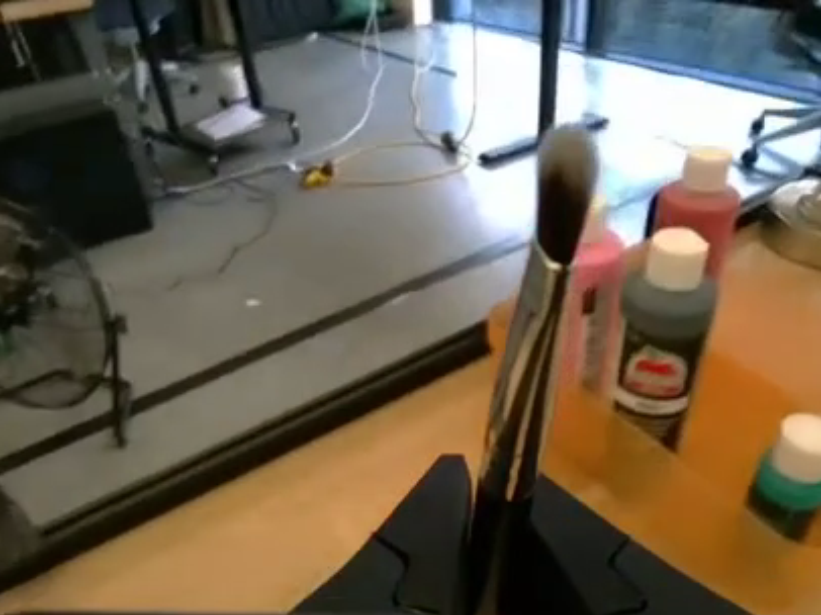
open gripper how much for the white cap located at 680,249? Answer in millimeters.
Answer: 28 mm wide.
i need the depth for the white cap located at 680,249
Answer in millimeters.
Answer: Around 324 mm.
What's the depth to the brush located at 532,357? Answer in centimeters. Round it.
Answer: The brush located at 532,357 sits about 8 cm away.
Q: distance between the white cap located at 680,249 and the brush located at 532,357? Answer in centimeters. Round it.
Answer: Around 28 cm.
